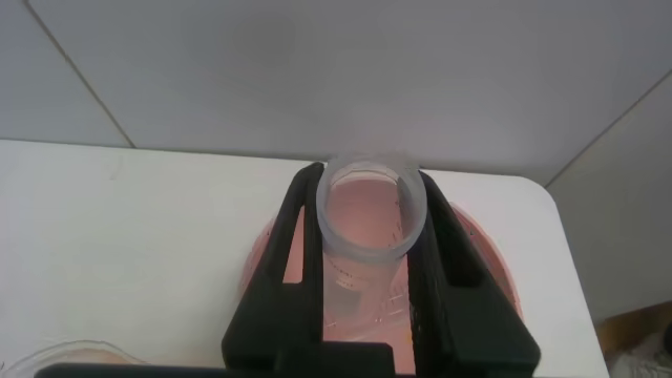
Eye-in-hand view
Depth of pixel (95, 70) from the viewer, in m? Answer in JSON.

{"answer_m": 0.239}

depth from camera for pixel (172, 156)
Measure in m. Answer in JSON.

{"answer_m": 0.311}

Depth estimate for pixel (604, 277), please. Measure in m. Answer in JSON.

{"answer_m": 0.515}

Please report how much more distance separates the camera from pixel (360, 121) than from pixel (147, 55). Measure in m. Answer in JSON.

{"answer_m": 0.044}

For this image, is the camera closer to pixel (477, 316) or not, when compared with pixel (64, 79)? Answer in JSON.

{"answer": true}

